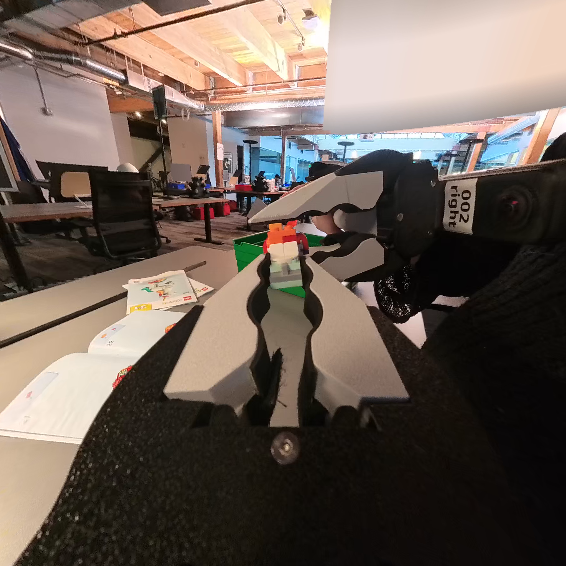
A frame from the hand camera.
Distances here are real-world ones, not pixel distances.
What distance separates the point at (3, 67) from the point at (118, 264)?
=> 435 cm
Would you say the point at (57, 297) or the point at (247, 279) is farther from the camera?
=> the point at (57, 297)
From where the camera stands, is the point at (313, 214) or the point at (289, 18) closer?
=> the point at (313, 214)
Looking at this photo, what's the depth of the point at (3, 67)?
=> 381 cm
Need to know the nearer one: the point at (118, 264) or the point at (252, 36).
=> the point at (118, 264)
